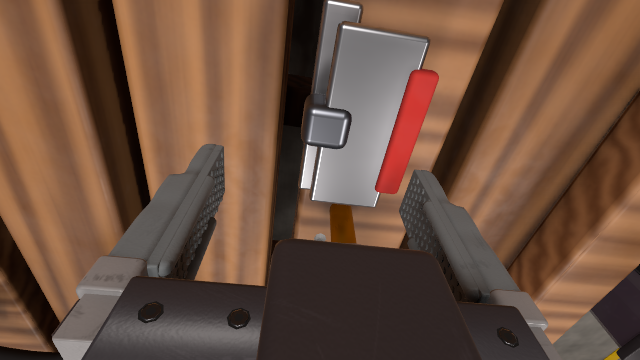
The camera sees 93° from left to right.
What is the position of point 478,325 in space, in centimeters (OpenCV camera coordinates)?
(3.7, 3.4, 7.1)

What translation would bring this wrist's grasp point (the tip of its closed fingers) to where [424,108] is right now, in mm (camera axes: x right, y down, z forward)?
(73, -50, 52)

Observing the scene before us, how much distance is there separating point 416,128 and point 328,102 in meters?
0.066

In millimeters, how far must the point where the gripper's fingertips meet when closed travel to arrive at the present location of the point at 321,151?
77

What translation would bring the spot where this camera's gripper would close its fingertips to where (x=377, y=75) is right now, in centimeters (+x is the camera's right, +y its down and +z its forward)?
(3.9, -6.9, 4.3)

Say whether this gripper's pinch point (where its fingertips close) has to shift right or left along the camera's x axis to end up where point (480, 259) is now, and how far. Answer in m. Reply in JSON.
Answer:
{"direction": "right", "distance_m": 0.056}

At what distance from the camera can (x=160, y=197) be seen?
107mm

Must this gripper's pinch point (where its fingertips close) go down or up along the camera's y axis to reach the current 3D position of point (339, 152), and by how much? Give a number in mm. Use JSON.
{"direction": "up", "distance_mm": 21}

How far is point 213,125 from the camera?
296 millimetres

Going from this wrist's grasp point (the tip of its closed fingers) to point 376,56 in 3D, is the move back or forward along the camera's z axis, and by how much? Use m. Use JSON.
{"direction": "forward", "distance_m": 0.036}

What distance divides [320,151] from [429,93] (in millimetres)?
87

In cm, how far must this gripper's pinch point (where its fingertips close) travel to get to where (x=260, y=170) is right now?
17.8

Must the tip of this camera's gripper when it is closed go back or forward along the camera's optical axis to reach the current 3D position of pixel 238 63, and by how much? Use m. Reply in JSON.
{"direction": "forward", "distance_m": 0.106}

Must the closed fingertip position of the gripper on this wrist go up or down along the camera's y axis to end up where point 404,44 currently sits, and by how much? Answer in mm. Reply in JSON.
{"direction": "up", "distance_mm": 85}

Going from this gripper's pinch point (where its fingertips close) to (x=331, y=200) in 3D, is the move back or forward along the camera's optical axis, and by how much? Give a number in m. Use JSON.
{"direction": "forward", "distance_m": 0.100}

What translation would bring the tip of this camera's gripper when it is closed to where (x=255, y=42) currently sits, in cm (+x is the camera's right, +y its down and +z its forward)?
(-5.3, -11.6, 9.6)

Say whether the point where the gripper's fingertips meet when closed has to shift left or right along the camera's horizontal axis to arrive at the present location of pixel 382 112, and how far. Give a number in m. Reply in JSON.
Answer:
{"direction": "right", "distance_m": 0.045}

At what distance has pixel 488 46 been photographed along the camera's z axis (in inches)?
12.15

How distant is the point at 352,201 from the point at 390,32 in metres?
0.132

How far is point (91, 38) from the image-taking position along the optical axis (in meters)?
0.281
